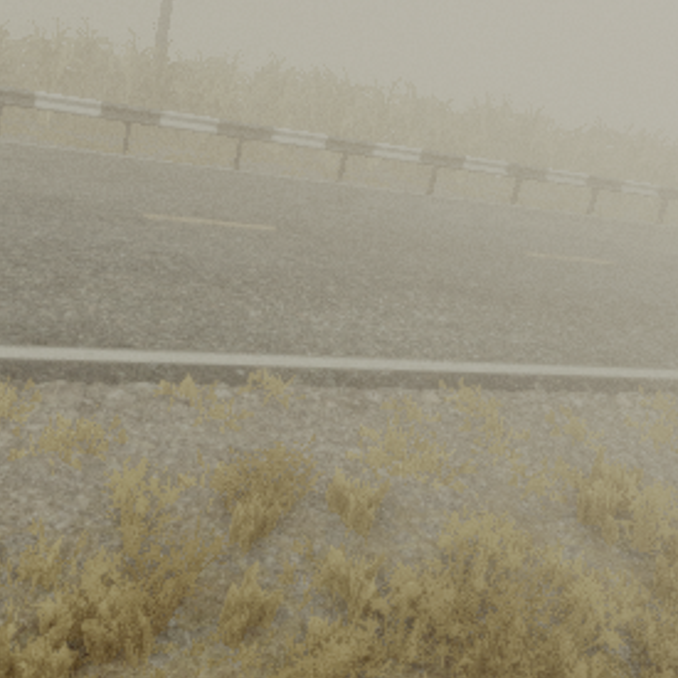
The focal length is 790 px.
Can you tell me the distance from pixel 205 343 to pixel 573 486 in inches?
140

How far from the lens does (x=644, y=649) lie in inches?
219

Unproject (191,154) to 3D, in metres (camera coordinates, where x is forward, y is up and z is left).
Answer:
(15.33, 3.67, 2.88)

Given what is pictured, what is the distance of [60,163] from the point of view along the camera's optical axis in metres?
12.1

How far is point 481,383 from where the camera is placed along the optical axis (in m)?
8.39

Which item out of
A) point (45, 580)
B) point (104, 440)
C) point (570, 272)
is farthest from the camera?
point (570, 272)

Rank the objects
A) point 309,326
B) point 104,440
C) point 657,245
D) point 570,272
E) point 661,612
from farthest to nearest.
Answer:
point 657,245 > point 570,272 > point 309,326 > point 104,440 > point 661,612

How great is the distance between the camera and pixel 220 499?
6091 mm

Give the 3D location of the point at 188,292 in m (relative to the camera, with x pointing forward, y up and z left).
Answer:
(8.66, 0.56, 1.58)

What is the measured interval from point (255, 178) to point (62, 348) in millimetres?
7171

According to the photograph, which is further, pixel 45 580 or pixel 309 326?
pixel 309 326

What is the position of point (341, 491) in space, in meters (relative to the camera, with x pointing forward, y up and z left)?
(6.13, -1.04, -0.04)

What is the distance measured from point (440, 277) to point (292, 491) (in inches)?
212

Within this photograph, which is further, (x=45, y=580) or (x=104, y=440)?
(x=104, y=440)

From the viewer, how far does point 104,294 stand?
8.23m

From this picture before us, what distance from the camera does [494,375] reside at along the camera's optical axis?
27.8 feet

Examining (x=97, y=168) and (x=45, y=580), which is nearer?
(x=45, y=580)

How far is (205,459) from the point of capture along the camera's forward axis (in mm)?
6479

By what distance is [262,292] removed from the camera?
9.04m

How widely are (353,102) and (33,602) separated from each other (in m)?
14.7
